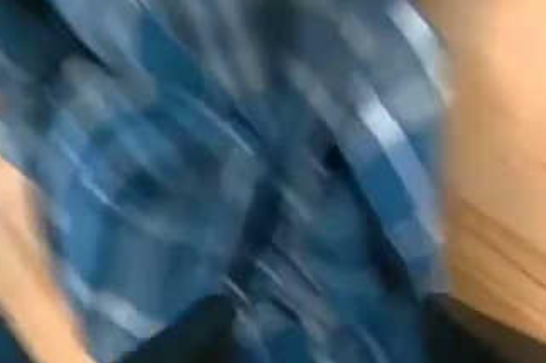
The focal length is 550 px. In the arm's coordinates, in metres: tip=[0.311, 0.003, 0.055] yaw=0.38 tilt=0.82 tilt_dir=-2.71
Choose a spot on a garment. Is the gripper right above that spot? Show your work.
Garment: pixel (217, 119)
Going straight down, the gripper lands at: (484, 234)
Error right in the picture ≈ -0.072 m
Error up in the picture ≈ 0.024 m
Picture right, in the arm's axes = (cos(yaw), sin(yaw)) = (cos(0.38), sin(0.38)) = (0.929, 0.371)
Picture up, in the arm's axes = (-sin(yaw), cos(yaw)) = (-0.371, 0.929)
Move = error right × picture right + error up × picture up = -0.072 × (0.929, 0.371) + 0.024 × (-0.371, 0.929) = (-0.076, -0.004) m
New position = tip + move = (0.311, 0.003) + (-0.076, -0.004) = (0.235, -0.001) m
Distance to move = √((-0.076)² + (-0.004)²) = 0.076 m
Lined up (within 0.02 m)? 0.076 ≥ 0.02, so no
